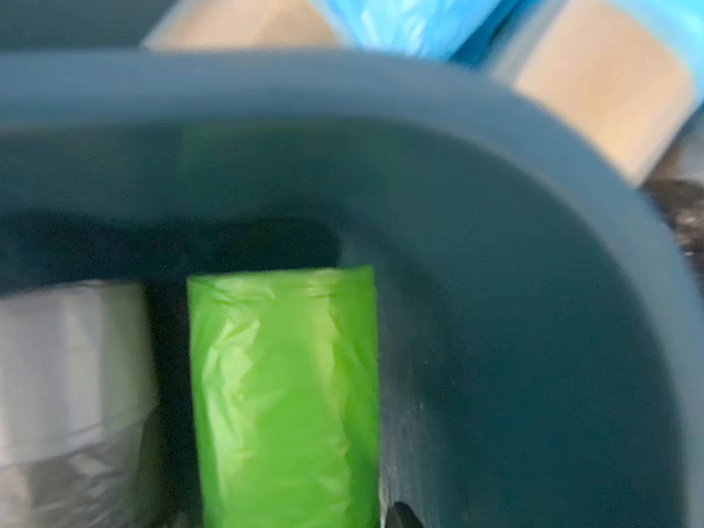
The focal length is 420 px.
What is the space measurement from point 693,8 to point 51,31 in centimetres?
15.0

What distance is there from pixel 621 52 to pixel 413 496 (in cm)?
11.1

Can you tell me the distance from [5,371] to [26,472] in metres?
0.017

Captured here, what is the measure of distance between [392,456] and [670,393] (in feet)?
0.268

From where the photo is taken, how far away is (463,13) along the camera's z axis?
0.089 meters

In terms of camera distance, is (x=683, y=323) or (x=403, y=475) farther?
(x=403, y=475)

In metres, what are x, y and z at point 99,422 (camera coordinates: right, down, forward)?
(-0.046, 0.027, 0.070)

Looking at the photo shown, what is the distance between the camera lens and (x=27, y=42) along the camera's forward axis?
0.101 m

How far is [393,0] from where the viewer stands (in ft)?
0.265

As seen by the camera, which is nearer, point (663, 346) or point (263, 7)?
point (663, 346)

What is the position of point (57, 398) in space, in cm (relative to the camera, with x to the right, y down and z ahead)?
(-5.2, 2.2, 6.6)

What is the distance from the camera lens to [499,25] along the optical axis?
99mm

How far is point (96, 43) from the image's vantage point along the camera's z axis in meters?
0.106

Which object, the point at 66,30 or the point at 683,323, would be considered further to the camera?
the point at 66,30

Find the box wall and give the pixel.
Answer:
(533, 264)

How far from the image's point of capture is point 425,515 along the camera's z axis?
0.394 feet

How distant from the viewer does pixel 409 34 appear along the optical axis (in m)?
0.083

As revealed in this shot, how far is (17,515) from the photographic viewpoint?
0.063 meters
